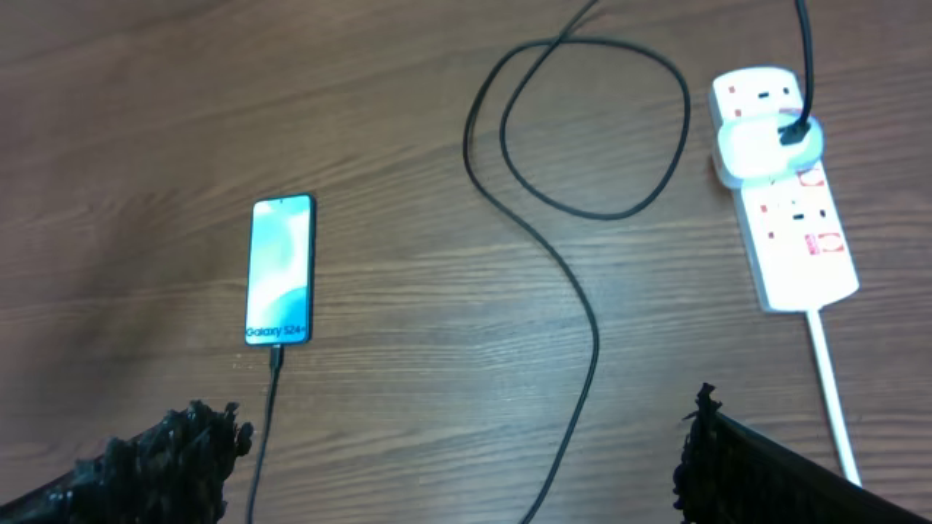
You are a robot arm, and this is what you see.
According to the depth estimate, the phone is 490 millimeters from the camera.
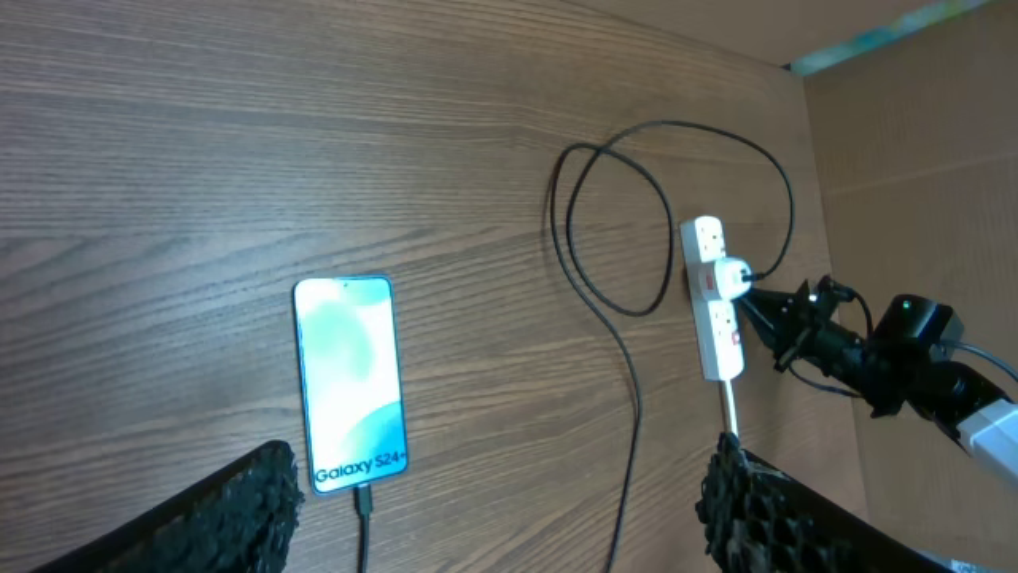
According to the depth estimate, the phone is 398 millimeters from the camera.
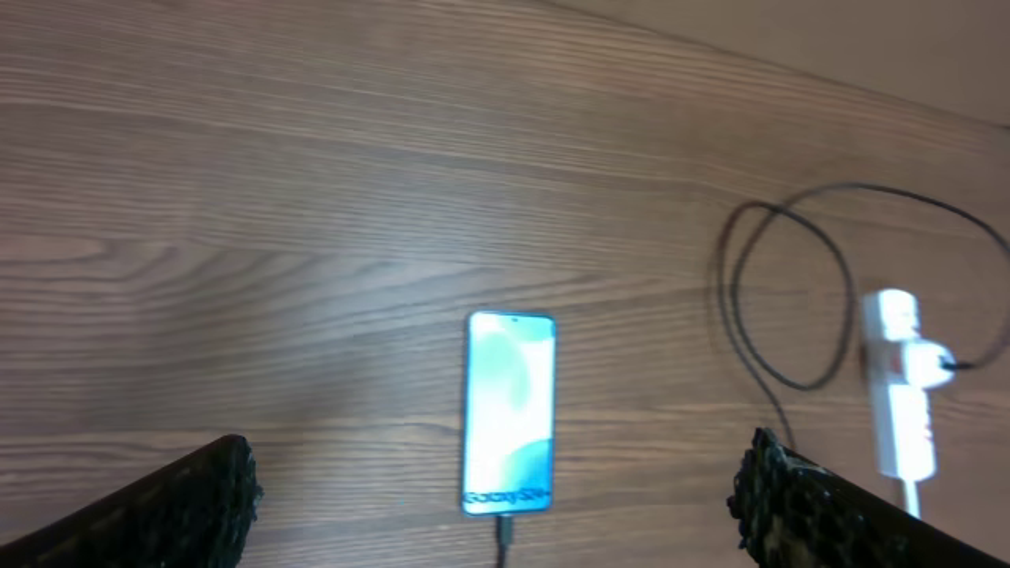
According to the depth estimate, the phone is 419 millimeters from the camera.
